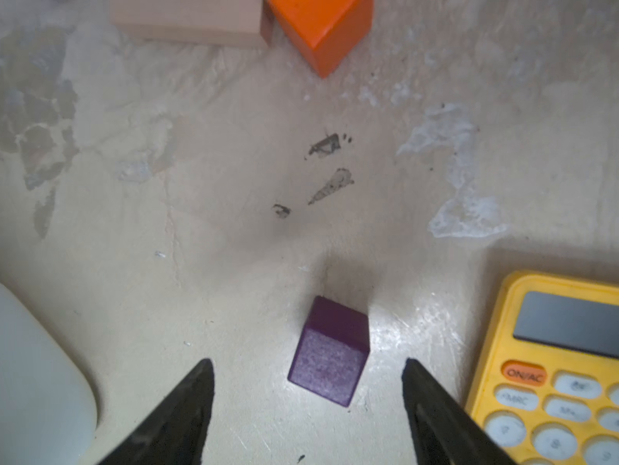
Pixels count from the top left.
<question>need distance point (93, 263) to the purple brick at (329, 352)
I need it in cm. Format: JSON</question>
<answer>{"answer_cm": 15.8}</answer>
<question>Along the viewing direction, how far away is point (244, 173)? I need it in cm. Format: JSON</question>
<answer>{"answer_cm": 13.8}</answer>
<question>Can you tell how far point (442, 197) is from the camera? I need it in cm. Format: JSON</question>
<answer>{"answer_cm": 12.3}</answer>
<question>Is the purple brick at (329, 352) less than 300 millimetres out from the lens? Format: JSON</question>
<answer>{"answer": true}</answer>
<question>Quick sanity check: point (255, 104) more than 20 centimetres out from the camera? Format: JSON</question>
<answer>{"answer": false}</answer>
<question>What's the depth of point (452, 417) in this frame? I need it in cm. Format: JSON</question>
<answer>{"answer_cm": 6.9}</answer>
